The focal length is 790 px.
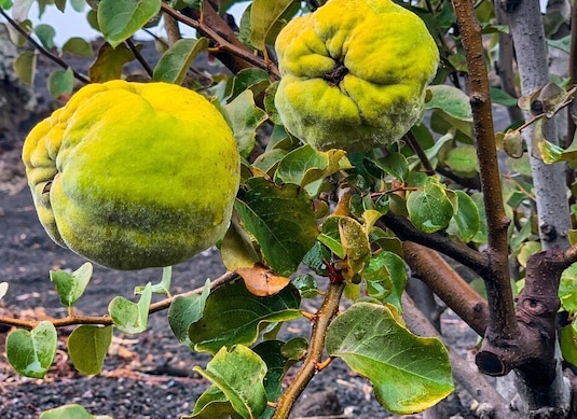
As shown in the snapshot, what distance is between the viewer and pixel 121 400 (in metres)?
1.91

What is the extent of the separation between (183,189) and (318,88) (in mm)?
137

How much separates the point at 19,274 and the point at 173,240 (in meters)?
3.16

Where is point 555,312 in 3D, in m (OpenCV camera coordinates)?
(0.27, 0.10, 0.81)

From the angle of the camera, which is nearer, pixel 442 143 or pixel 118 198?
pixel 118 198

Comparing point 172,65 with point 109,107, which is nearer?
point 109,107

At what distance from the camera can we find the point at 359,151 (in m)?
0.60

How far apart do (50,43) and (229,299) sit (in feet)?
3.23

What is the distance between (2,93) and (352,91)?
4.31 m

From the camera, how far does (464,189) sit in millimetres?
1230

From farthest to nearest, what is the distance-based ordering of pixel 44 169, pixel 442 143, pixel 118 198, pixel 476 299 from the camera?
pixel 442 143 > pixel 476 299 > pixel 44 169 > pixel 118 198

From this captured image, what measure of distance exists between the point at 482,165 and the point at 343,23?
0.16 metres

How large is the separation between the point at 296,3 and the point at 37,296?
8.38 ft

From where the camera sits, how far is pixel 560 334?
965 millimetres

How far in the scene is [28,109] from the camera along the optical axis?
15.1ft

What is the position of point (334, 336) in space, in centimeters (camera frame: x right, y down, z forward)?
(3, 8, 52)

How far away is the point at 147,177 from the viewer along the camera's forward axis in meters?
0.46

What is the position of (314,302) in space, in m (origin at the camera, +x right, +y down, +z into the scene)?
(0.09, 0.33, 2.79)

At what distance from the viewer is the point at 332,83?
1.83ft

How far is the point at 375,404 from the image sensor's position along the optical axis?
6.70 feet

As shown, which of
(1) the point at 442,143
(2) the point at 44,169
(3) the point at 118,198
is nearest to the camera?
(3) the point at 118,198

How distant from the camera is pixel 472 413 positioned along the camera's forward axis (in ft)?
3.87

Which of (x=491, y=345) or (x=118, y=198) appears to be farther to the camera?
(x=491, y=345)
